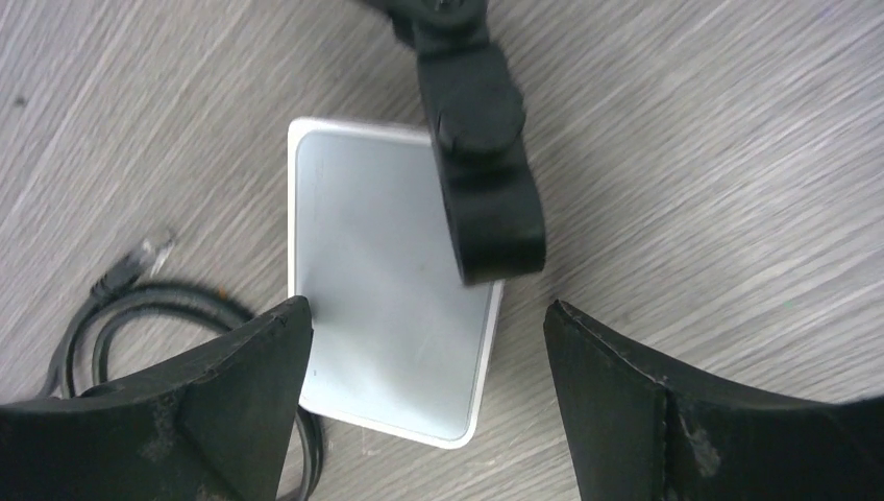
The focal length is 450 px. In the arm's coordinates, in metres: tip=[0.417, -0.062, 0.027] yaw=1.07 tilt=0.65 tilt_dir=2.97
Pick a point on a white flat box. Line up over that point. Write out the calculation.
White flat box: at (391, 314)
Where the gripper would land: (427, 310)
Error right in the picture ~ -0.011 m
Error up in the picture ~ 0.000 m
Picture right, in the arm's axes = (cos(yaw), sin(yaw)) = (cos(1.07), sin(1.07)) = (0.480, 0.877)
Picture up, in the arm's axes = (-sin(yaw), cos(yaw)) = (-0.877, 0.480)
Move = error right * picture right + error up * picture up = -0.011 * (0.480, 0.877) + 0.000 * (-0.877, 0.480) = (-0.005, -0.010) m
Target = tip + move = (0.417, -0.062) + (-0.005, -0.010) = (0.412, -0.072) m
Length of the move = sqrt((-0.005)**2 + (-0.010)**2) = 0.011 m
Lined up already (within 0.02 m)? 0.011 < 0.02, so yes
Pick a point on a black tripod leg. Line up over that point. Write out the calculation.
Black tripod leg: at (481, 177)
Where the gripper would land: (427, 310)
Error right in the picture ~ 0.021 m
Error up in the picture ~ 0.047 m
Picture right, in the arm's axes = (cos(yaw), sin(yaw)) = (cos(1.07), sin(1.07)) = (0.480, 0.877)
Picture up, in the arm's axes = (-sin(yaw), cos(yaw)) = (-0.877, 0.480)
Move = error right * picture right + error up * picture up = 0.021 * (0.480, 0.877) + 0.047 * (-0.877, 0.480) = (-0.031, 0.041) m
Target = tip + move = (0.417, -0.062) + (-0.031, 0.041) = (0.386, -0.021) m
Length of the move = sqrt((-0.031)**2 + 0.041**2) = 0.051 m
Lined up already (within 0.02 m)? 0.051 >= 0.02, so no
